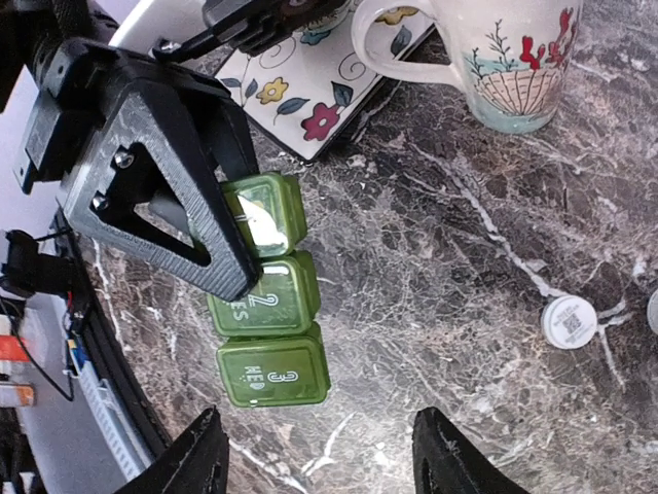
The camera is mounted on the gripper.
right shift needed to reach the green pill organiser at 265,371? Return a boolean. False
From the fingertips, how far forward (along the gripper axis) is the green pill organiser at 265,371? ~1.2 in
